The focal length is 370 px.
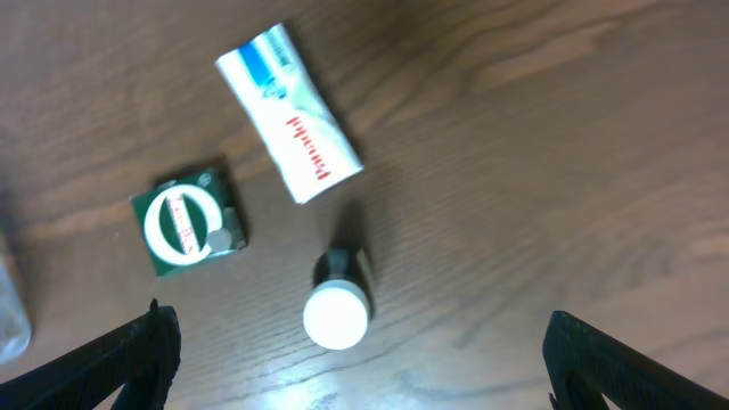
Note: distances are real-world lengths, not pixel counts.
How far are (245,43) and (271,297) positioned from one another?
18.8cm

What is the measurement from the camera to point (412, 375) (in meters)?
0.28

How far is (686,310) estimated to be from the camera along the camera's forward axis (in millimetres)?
273

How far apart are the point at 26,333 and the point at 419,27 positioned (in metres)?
0.39

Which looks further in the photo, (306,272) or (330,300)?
(306,272)

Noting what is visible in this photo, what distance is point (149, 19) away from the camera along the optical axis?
291 millimetres

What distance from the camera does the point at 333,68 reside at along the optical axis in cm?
28.6

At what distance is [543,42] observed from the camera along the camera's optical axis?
28.0 centimetres

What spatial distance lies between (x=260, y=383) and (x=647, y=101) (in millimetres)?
366

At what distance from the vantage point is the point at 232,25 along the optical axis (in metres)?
0.29

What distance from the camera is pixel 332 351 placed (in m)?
0.28

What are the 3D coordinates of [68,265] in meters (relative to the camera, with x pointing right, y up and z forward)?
(-0.233, -0.050, 0.291)

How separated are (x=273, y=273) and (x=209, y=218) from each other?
0.211 ft

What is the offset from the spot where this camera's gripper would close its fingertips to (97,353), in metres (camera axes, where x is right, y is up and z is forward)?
(-0.049, 0.007, -0.027)

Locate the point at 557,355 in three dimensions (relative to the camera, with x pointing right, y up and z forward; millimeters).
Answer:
(48, -37, 89)

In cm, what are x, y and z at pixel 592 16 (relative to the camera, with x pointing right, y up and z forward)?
(17.7, 14.3, 27.9)

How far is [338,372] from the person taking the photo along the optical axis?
0.28 metres

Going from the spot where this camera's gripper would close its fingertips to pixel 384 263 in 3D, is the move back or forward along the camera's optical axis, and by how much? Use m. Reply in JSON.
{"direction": "forward", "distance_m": 0.187}

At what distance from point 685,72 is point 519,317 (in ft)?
0.73

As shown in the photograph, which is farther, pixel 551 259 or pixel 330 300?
pixel 551 259

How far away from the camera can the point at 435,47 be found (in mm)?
283

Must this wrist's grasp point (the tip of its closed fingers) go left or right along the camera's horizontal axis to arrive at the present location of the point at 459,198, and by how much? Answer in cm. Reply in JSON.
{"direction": "right", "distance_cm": 7.5}

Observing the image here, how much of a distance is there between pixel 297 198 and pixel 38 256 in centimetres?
22.1

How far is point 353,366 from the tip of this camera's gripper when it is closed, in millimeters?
207
